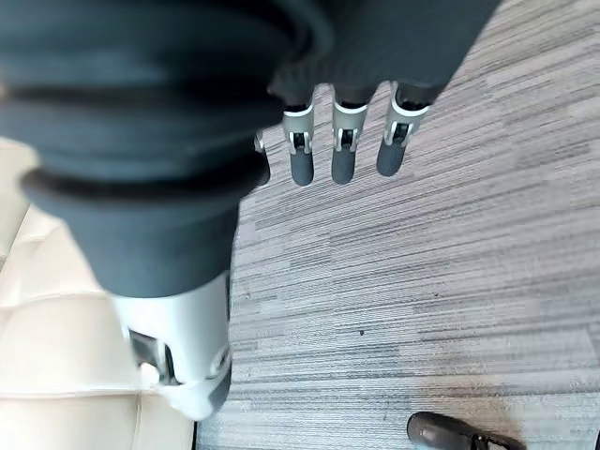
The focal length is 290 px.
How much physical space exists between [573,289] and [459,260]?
178 mm

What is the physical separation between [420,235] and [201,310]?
68.5cm

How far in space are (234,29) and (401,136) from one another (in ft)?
0.358

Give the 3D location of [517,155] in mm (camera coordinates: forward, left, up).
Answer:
(630, -488, 178)

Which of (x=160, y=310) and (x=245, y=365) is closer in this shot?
(x=160, y=310)

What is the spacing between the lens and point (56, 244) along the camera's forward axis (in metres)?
0.733

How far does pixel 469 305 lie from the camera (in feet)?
1.906

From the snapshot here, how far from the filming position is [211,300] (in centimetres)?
7.3

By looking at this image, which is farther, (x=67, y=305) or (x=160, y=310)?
(x=67, y=305)

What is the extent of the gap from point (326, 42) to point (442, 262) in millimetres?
661

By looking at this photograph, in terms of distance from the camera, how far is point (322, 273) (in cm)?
76.8

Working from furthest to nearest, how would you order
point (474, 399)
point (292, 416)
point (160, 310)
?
point (292, 416)
point (474, 399)
point (160, 310)

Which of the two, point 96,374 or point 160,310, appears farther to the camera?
point 96,374

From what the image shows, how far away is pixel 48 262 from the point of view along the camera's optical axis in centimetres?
71.8

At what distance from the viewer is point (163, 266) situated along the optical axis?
2.32 inches

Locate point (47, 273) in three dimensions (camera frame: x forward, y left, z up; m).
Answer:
(0.699, 0.561, -0.080)

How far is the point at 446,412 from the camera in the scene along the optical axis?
541mm

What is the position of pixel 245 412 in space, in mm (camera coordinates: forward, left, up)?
(742, 102, -433)

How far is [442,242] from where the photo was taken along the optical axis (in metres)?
0.646

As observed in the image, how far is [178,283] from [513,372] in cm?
65.2

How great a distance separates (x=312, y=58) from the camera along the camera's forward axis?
2.59 inches

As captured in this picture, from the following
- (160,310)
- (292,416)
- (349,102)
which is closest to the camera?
(160,310)

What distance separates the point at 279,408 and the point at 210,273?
746 millimetres
